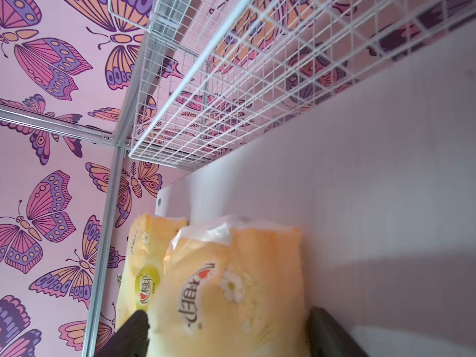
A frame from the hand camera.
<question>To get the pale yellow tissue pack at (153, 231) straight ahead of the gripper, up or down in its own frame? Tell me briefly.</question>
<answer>Move the gripper down.</answer>
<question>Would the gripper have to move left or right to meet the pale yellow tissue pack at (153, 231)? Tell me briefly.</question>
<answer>It's left for the pale yellow tissue pack at (153, 231).</answer>
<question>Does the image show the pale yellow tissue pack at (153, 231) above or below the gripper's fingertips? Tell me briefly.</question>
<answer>The pale yellow tissue pack at (153, 231) appears above the gripper's fingertips in the image.</answer>
